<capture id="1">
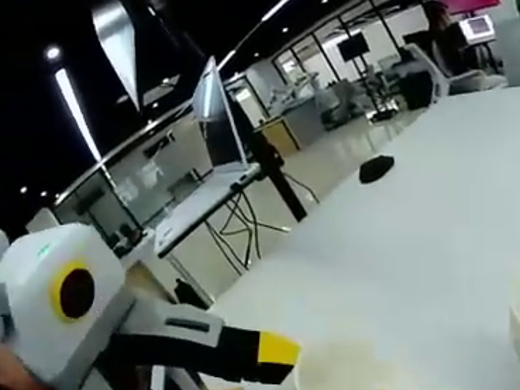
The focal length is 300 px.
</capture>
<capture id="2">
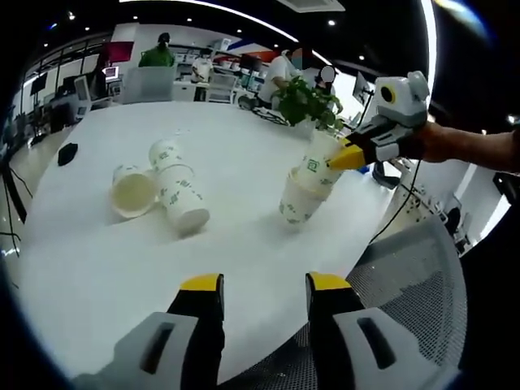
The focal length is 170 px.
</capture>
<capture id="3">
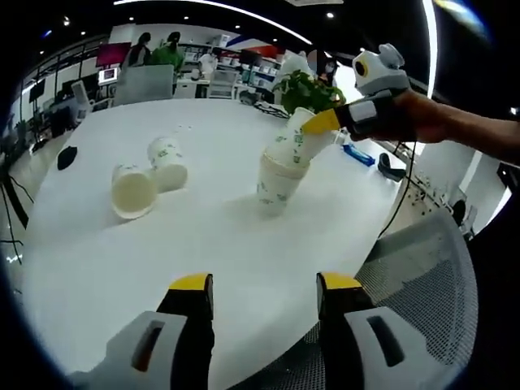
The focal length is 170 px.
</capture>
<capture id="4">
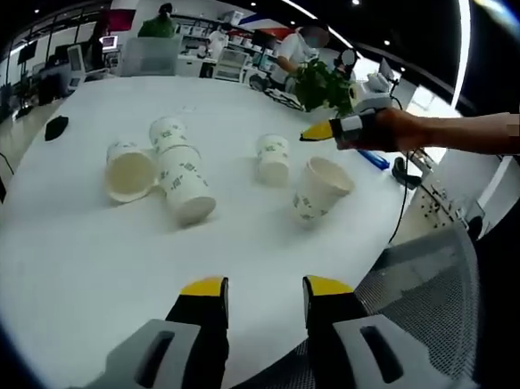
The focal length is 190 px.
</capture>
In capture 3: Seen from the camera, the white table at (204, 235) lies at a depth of 0.23 m.
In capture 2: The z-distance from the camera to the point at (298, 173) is 0.25 m.
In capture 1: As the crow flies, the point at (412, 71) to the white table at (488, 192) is 3.72 m.
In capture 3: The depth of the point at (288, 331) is 0.15 m.
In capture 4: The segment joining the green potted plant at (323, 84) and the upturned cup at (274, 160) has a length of 0.57 m.
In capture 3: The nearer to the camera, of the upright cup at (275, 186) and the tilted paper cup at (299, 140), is the tilted paper cup.
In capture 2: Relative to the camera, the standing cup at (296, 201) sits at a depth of 0.25 m.
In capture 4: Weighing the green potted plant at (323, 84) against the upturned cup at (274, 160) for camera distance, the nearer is the upturned cup.
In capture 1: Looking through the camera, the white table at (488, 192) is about 0.36 m away.
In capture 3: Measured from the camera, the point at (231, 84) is 2.53 m away.
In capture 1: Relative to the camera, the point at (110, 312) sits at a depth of 0.13 m.
